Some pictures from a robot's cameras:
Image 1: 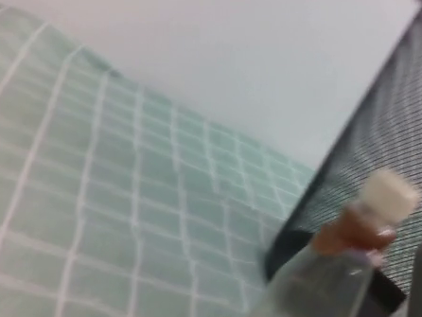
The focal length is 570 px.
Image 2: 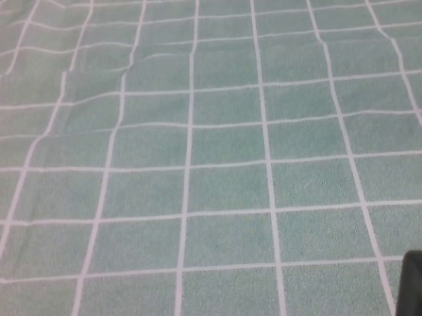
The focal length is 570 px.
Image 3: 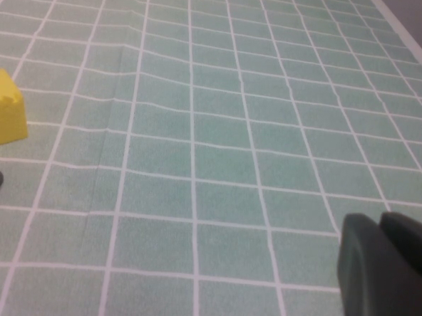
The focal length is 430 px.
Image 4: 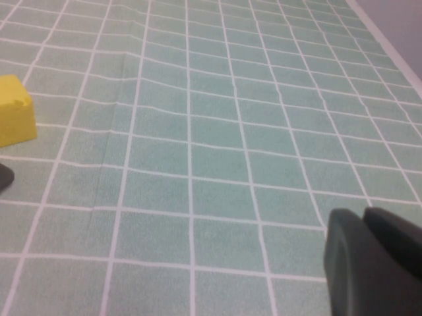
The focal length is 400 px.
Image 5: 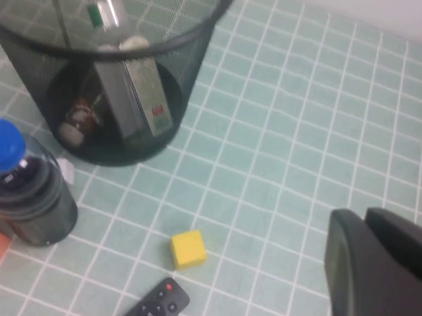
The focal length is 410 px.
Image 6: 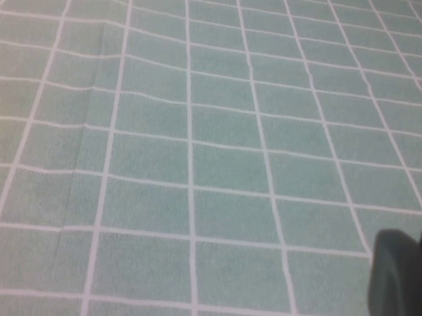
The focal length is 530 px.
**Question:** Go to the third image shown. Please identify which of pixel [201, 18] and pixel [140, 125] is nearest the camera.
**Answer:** Pixel [140, 125]

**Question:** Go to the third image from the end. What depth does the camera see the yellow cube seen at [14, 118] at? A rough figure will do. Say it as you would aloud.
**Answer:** Thirty centimetres

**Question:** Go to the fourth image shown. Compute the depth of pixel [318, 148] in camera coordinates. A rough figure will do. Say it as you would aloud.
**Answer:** Thirty-nine centimetres

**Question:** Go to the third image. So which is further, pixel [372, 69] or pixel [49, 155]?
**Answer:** Pixel [372, 69]

